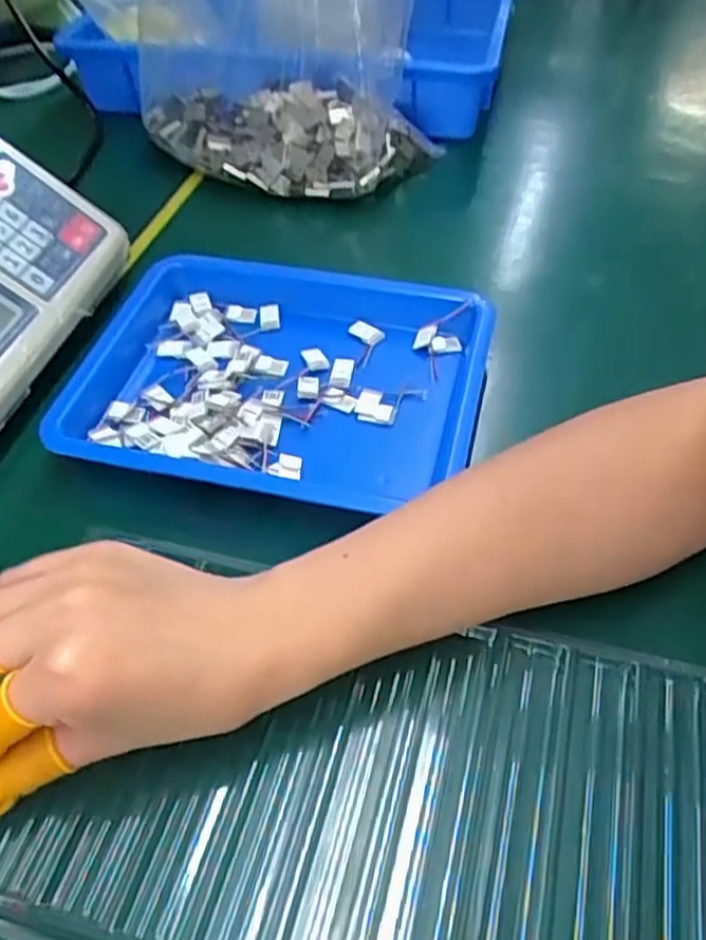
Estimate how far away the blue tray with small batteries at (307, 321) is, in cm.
42.2
